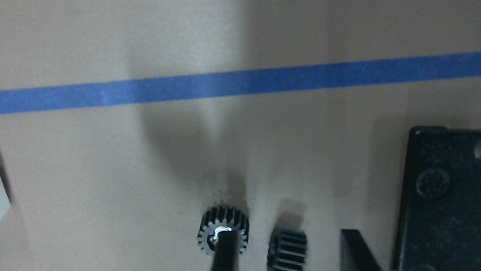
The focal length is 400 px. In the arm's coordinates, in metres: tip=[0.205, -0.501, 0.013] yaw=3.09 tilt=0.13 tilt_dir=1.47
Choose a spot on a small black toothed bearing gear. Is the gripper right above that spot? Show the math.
Small black toothed bearing gear: pixel (286, 254)
Where the gripper would land: (287, 240)
Error right in the image: about -0.001 m
Error up in the image: about -0.005 m
Image right, in the arm's axes = (cos(yaw), sin(yaw)) = (cos(3.09), sin(3.09)) = (-0.999, 0.052)
Image up, in the arm's axes = (-sin(yaw), cos(yaw)) = (-0.052, -0.999)
Move = error right * image right + error up * image up = -0.001 * (-0.999, 0.052) + (-0.005) * (-0.052, -0.999) = (0.001, 0.005) m
Goal = tip + move = (0.205, -0.501) + (0.001, 0.005) = (0.206, -0.496) m
Length of the move = sqrt(0.001^2 + 0.005^2) = 0.005 m
Lined up (within 0.02 m)? 0.005 < 0.02, so yes
